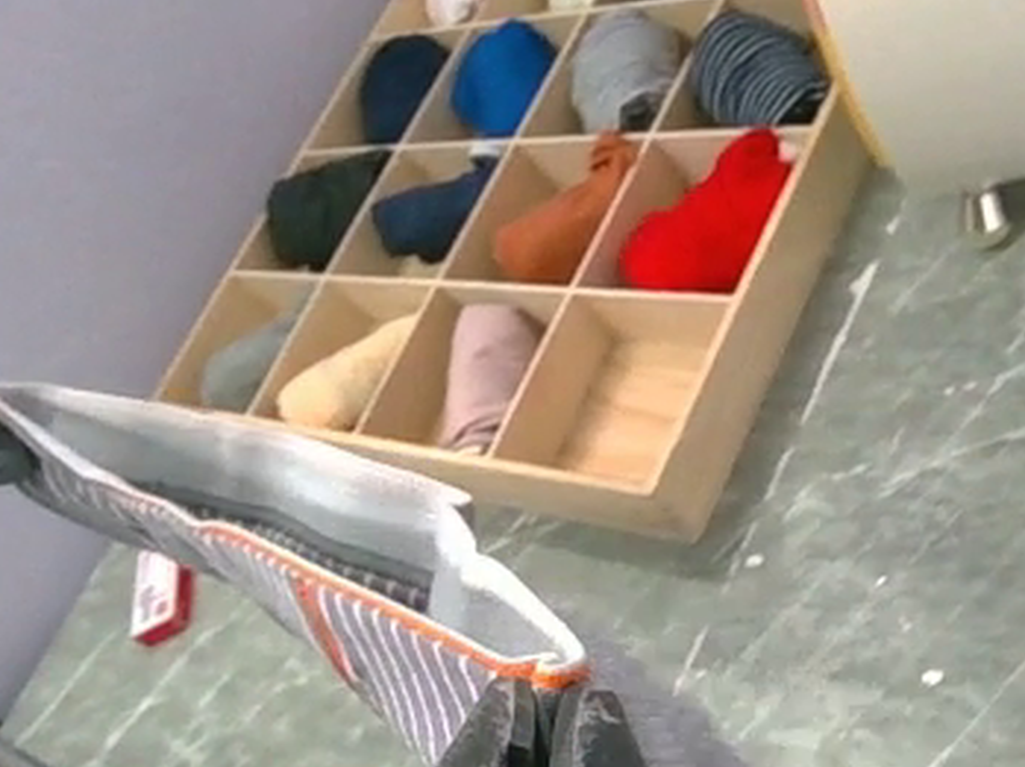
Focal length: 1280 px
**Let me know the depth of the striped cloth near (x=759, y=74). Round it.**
approx. 69 centimeters

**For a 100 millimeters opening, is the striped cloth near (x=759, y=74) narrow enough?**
yes

